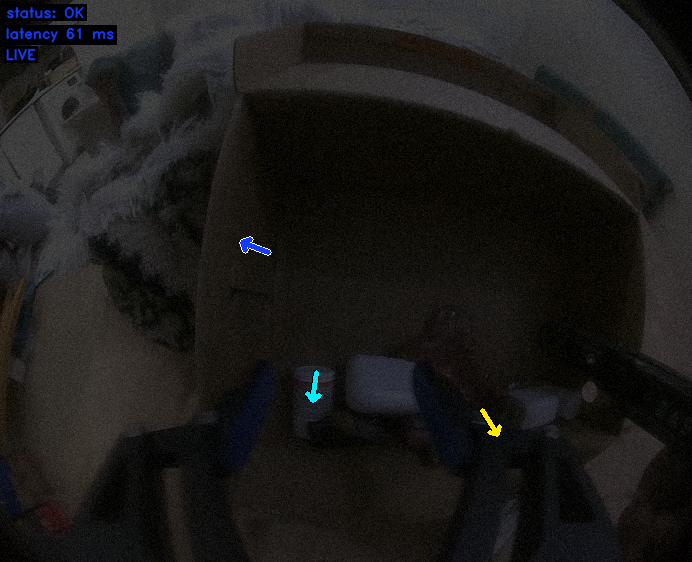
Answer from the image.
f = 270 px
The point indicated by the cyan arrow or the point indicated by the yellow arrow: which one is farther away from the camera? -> point indicated by the cyan arrow
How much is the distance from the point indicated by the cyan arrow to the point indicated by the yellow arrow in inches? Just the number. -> 4.6
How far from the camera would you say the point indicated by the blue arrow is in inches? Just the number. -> 4.5
